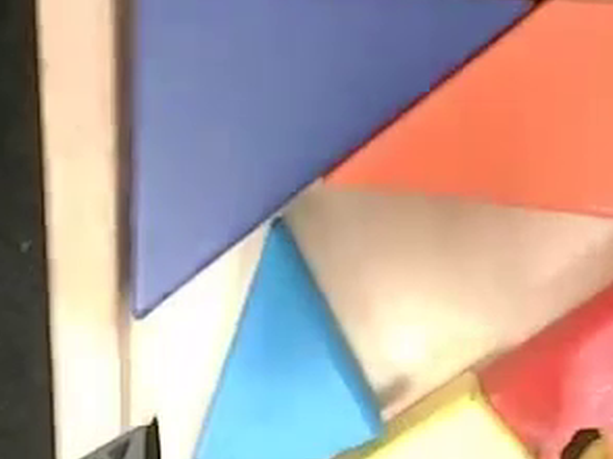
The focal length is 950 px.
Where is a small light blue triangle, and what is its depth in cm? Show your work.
Position in the image: (282, 378)
Opposite edges: (225, 359), (380, 410)
Size in pixels = sqrt((380 - 225)**2 + (410 - 359)**2) = 163 px
Actual size ~ 2.4 cm
Depth = focal length * actual size / size in pixels = 950 * 2.4 / 163 = 14.0 cm
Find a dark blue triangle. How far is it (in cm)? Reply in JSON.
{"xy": [272, 99], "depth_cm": 12.4}
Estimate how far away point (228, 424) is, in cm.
14.2
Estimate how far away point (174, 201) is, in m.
0.133
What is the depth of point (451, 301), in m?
0.133
